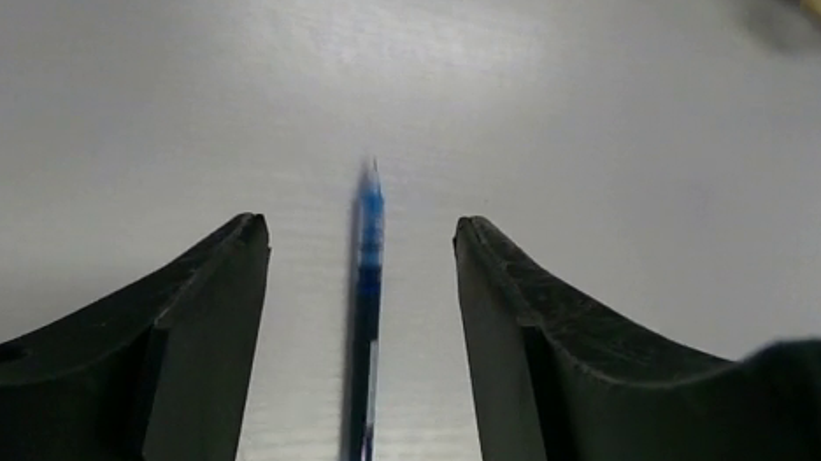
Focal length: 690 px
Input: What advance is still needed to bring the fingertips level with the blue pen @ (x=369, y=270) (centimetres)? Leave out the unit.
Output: 4.4
